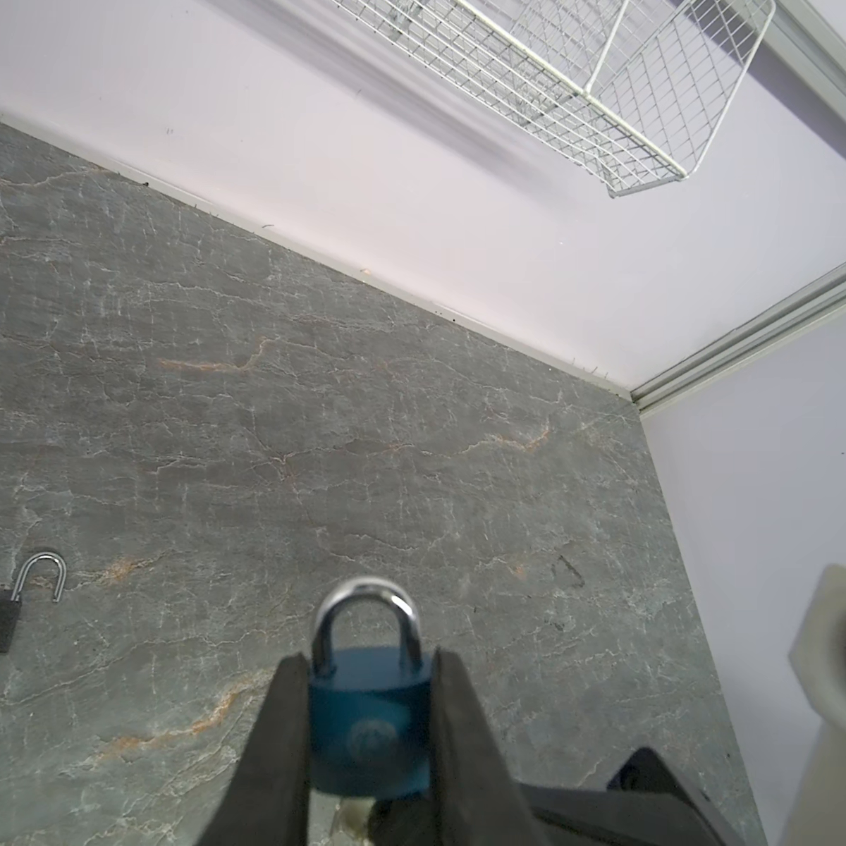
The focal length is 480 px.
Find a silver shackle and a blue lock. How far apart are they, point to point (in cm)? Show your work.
Silver shackle: pixel (358, 589), depth ≈ 8.9 cm
Blue lock: pixel (367, 682), depth ≈ 8.2 cm
Gap in the image plane ≈ 1.3 cm
Depth gap = 8.9 − 8.2 = 0.7 cm
Distance = √(gap in the image plane² + depth gap²) = √(1.3² + 0.7²) = 1.5 cm
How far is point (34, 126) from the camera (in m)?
0.47
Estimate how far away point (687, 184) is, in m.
0.53
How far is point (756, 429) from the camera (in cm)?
65.5
